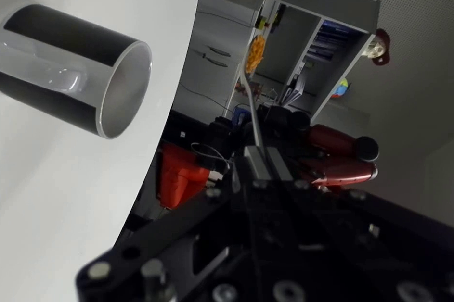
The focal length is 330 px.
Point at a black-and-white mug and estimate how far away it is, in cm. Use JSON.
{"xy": [70, 67], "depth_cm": 21.7}
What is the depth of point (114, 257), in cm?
8.9
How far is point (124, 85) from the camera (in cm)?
31.8
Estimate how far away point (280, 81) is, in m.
2.962
